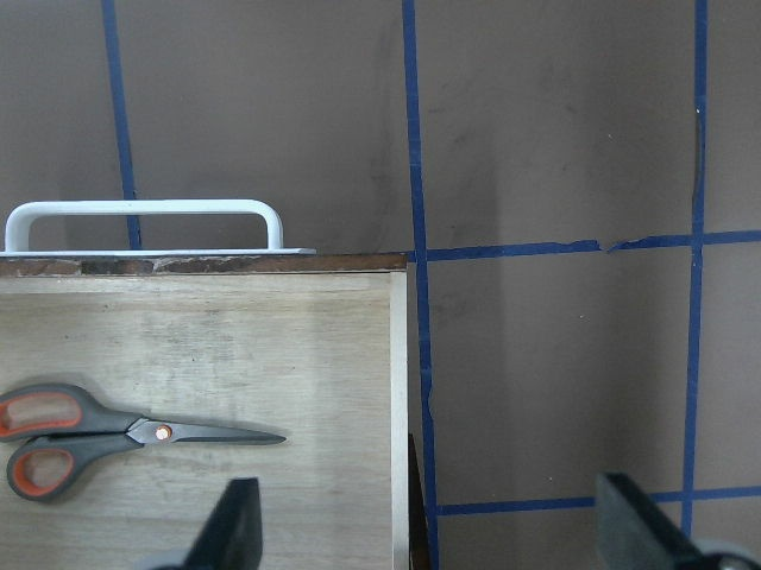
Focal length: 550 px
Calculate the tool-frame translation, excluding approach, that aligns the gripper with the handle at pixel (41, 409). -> 0.239 m to the left; 0.042 m down
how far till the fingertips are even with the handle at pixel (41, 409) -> 0.201 m
